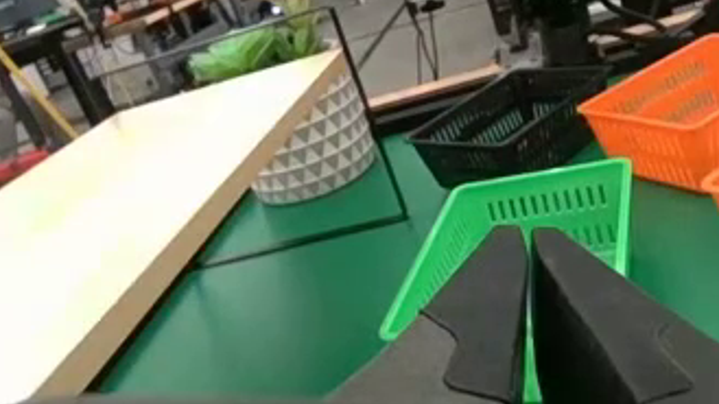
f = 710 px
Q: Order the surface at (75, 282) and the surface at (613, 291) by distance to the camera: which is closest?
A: the surface at (613, 291)
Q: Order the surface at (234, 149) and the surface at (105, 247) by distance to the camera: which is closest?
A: the surface at (105, 247)
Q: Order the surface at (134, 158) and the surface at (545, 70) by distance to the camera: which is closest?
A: the surface at (134, 158)
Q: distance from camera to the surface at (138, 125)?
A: 52 cm
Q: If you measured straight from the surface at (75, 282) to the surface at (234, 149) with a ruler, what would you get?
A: 11 cm
